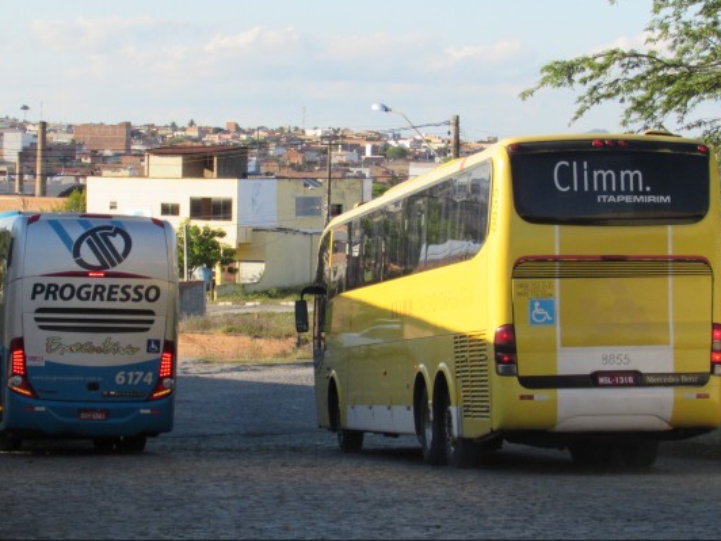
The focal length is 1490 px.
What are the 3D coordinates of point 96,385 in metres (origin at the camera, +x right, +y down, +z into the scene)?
(-3.78, 1.65, 21.37)

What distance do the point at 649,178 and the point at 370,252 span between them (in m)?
7.47

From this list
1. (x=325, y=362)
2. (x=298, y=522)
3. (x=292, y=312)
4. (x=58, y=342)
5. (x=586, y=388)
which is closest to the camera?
(x=298, y=522)

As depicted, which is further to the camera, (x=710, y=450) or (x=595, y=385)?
(x=710, y=450)

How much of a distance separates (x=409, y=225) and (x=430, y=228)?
121cm

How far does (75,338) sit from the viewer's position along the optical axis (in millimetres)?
21199

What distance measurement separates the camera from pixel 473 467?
18.5 metres

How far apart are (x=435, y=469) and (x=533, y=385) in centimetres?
239

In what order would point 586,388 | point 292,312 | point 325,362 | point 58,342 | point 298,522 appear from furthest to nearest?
point 292,312
point 325,362
point 58,342
point 586,388
point 298,522

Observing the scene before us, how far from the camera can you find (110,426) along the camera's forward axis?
845 inches

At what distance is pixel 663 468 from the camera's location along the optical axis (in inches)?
754

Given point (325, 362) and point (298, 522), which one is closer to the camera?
point (298, 522)

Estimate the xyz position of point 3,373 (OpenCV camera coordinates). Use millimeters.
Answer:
(-5108, 1474, 21297)

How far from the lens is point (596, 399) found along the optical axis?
16.7 metres

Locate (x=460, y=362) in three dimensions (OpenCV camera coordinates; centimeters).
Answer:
(121, 112, 1811)

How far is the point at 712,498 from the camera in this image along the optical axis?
13640mm

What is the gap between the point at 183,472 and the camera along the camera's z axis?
17.4 metres

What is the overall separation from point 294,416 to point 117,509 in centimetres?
2396

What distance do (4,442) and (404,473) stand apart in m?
8.02

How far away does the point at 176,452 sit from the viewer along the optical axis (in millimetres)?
24093

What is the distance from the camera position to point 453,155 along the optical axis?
1740 inches

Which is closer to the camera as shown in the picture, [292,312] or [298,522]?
[298,522]

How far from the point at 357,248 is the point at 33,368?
6.13 metres
